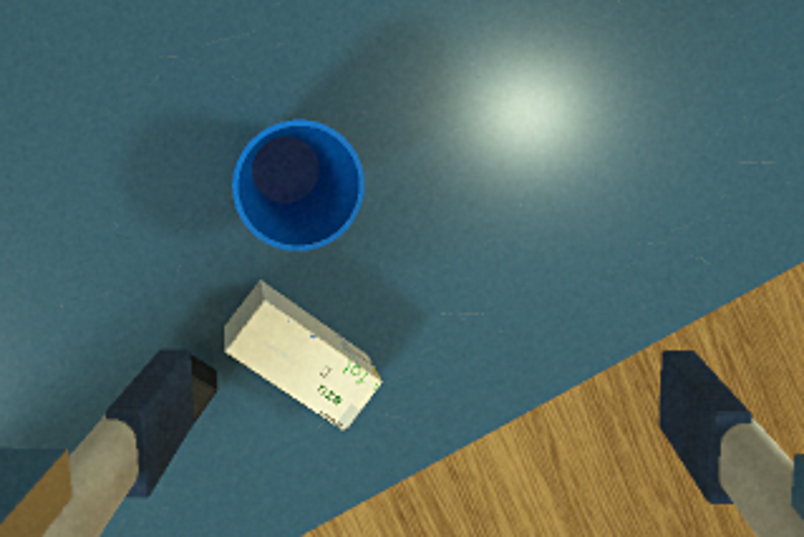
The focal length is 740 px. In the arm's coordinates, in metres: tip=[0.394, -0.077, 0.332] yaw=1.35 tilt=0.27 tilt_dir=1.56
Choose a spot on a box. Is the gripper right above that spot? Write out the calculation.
Box: at (301, 356)
Spot straight below the gripper: (274, 172)
Offset right in the picture ~ 0.010 m
Offset up in the picture ~ -0.108 m
Picture right, in the arm's axes = (cos(yaw), sin(yaw)) = (cos(1.35), sin(1.35)) = (0.219, 0.976)
Picture up, in the arm's axes = (-sin(yaw), cos(yaw)) = (-0.976, 0.219)
Move = offset right * picture right + offset up * picture up = 0.010 * (0.219, 0.976) + (-0.108) * (-0.976, 0.219) = (0.108, -0.014) m
Goal = tip + move = (0.394, -0.077) + (0.108, -0.014) = (0.502, -0.091) m
Length of the move = sqrt(0.108**2 + (-0.014)**2) = 0.109 m
Lined up (within 0.02 m)? 0.109 >= 0.02, so no
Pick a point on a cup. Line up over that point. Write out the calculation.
Cup: at (298, 185)
Spot straight below the gripper: (274, 172)
Offset right in the picture ~ 0.015 m
Offset up in the picture ~ -0.009 m
Picture right, in the arm's axes = (cos(yaw), sin(yaw)) = (cos(1.35), sin(1.35)) = (0.219, 0.976)
Picture up, in the arm's axes = (-sin(yaw), cos(yaw)) = (-0.976, 0.219)
Move = offset right * picture right + offset up * picture up = 0.015 * (0.219, 0.976) + (-0.009) * (-0.976, 0.219) = (0.012, 0.013) m
Goal = tip + move = (0.394, -0.077) + (0.012, 0.013) = (0.406, -0.064) m
Length of the move = sqrt(0.012**2 + 0.013**2) = 0.018 m
Lined up already (within 0.02 m)? 0.018 < 0.02, so yes
